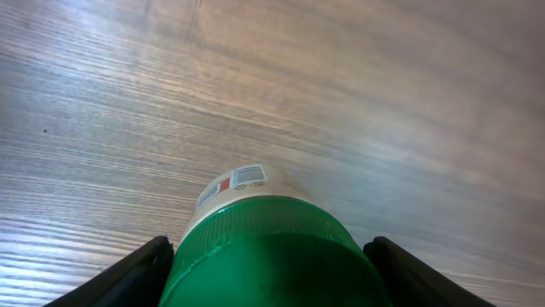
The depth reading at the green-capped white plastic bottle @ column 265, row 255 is 6.9 cm.
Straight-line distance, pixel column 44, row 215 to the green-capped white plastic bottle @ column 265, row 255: 24.6 cm.
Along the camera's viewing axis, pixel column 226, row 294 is 6.8 cm out.
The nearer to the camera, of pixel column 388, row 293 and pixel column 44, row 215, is pixel column 388, row 293.
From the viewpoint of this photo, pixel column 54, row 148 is 22.2 cm away.
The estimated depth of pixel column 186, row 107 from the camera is 24.5 cm.
